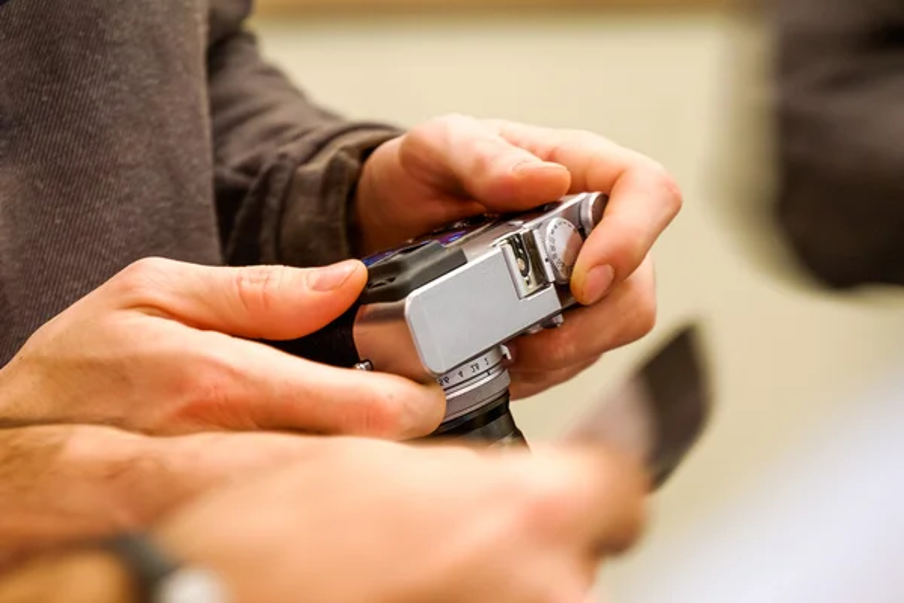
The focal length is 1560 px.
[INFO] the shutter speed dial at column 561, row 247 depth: 52.1 centimetres
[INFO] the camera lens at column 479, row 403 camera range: 49.3 centimetres
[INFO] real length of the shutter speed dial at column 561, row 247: 2.2 centimetres
